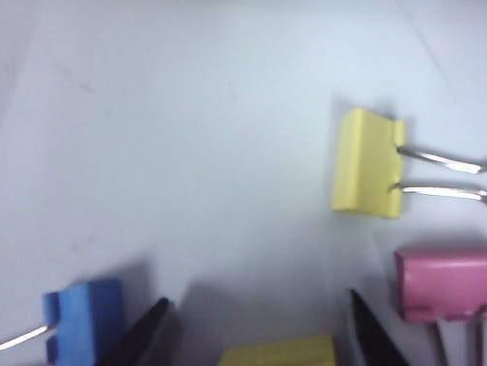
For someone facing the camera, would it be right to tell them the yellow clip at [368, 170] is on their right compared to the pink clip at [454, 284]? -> Yes.
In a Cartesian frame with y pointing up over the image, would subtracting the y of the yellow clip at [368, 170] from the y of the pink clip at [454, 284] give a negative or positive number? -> Negative.
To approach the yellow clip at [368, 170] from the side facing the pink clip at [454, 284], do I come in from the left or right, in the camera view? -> Right.
